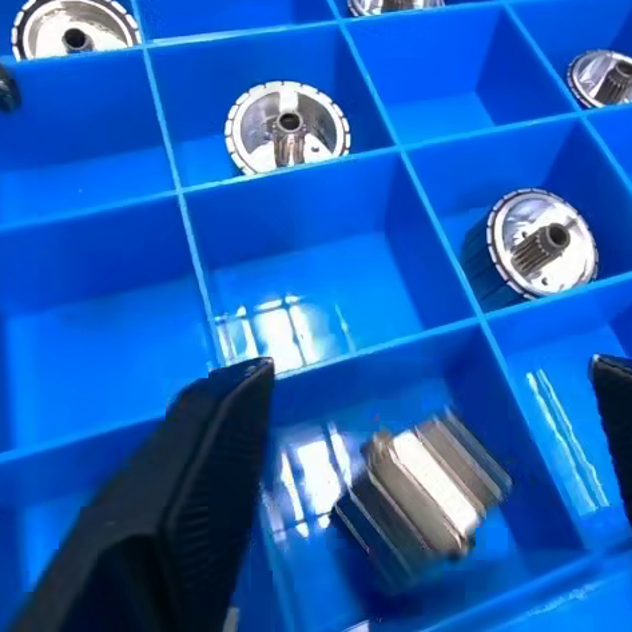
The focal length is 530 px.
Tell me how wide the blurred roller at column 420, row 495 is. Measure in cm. 3.3 centimeters.
